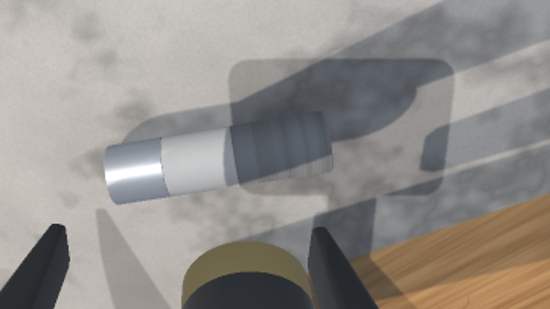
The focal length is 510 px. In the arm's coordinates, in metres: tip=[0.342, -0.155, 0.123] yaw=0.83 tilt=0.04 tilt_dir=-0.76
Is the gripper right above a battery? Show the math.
Battery: pixel (218, 159)
Going straight down, the gripper lands at: (191, 192)
Offset right in the picture ≈ 0.008 m
Offset up in the picture ≈ 0.024 m
Picture right, in the arm's axes = (cos(yaw), sin(yaw)) = (cos(0.83), sin(0.83)) = (0.675, 0.738)
Picture up, in the arm's axes = (-sin(yaw), cos(yaw)) = (-0.738, 0.675)
Move = offset right × picture right + offset up × picture up = 0.008 × (0.675, 0.738) + 0.024 × (-0.738, 0.675) = (-0.012, 0.022) m
New position = tip + move = (0.342, -0.155) + (-0.012, 0.022) = (0.330, -0.133) m
Length of the move = √((-0.012)² + 0.022²) = 0.025 m
Lined up (within 0.02 m)? 0.025 ≥ 0.02, so no
